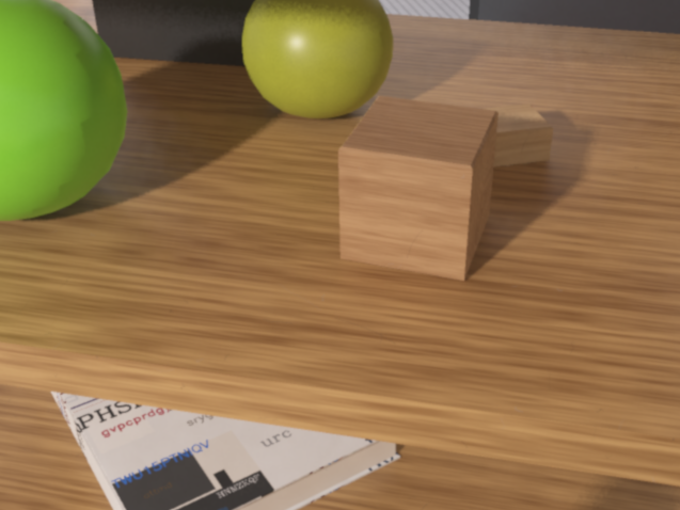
### what depth is the block @ column 416, row 186 at
Answer in centimeters. A rough figure will do. Leave out the unit.
28

### Tell me the distance between the camera and pixel column 430, row 260. Answer in centimeters. A rough figure will do. Leave out the unit.
29

### Estimate the distance between the camera and pixel column 420, row 161. Answer in centimeters. A rough figure will do. Leave out the unit.
27

### Depth reading at pixel column 183, row 377 in centimeters? A rough figure will do. Leave out the unit.
26

